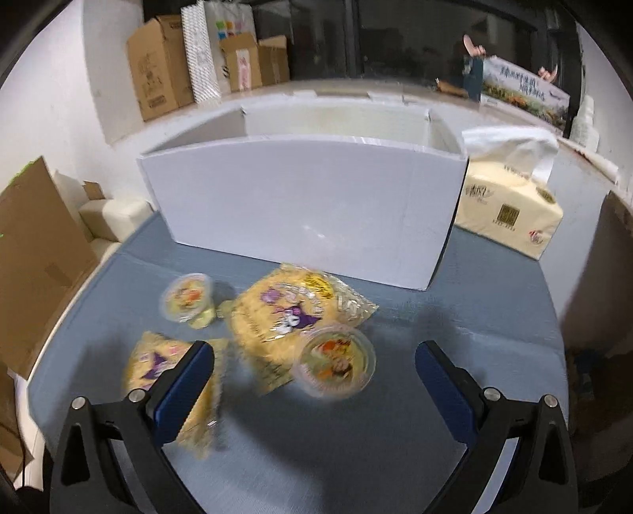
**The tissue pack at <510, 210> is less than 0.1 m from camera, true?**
no

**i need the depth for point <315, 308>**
The camera is 0.170 m from point <315, 308>.

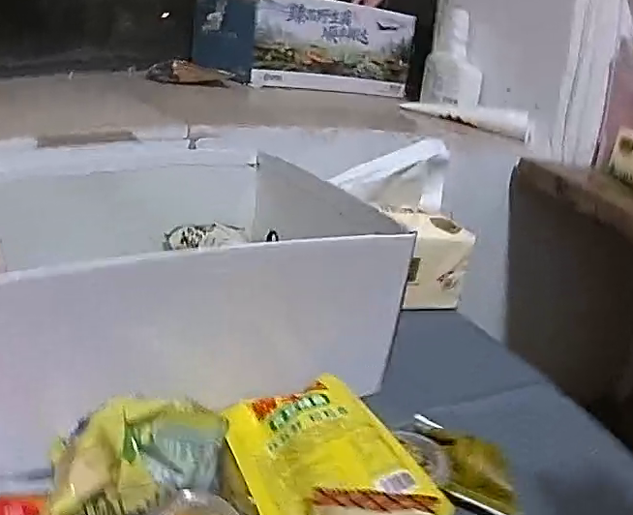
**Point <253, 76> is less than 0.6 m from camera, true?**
no

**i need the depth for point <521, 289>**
The camera is 0.919 m from point <521, 289>.

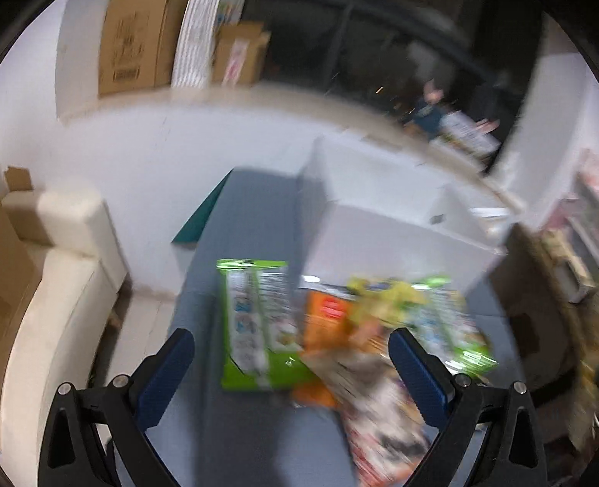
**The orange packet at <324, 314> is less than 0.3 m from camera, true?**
yes

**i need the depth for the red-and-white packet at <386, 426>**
The camera is 0.126 m from the red-and-white packet at <386, 426>.

